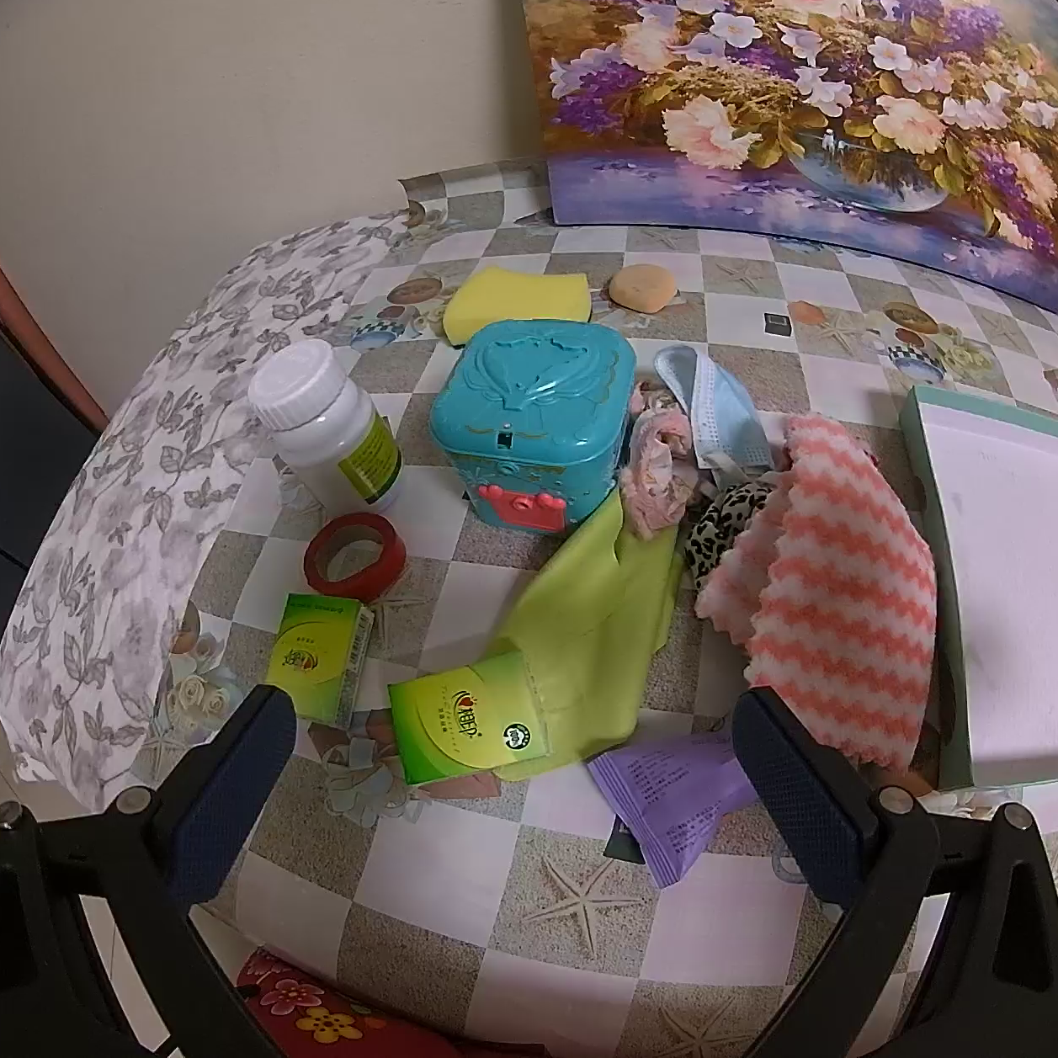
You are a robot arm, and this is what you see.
Does nudging the blue face mask toward the left edge of the picture mean closing in on the yellow sponge at (513, 300) sideways?
Yes.
In image pixels, stepping by dx = x of the round tan sponge at (644, 287) minus x of the green tissue pack moves you which way, left or right?
Right.
